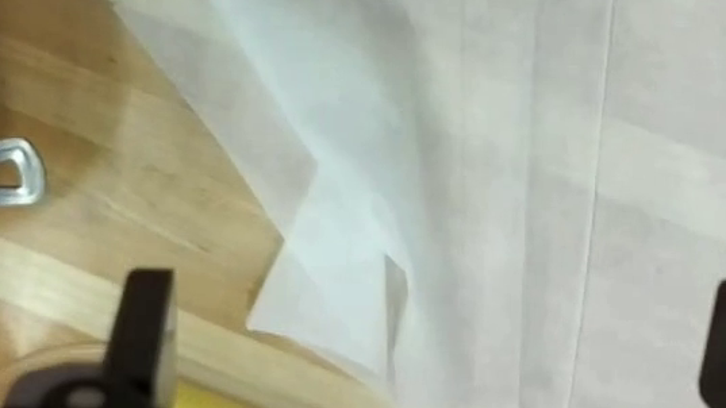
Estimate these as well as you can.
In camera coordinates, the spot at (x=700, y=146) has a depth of 34.4 cm.
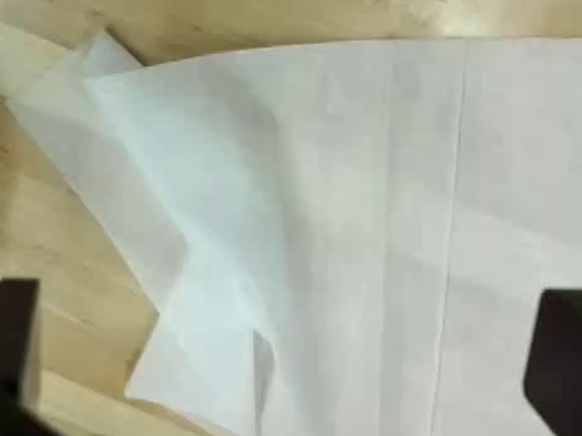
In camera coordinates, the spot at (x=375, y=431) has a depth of 37.9 cm.
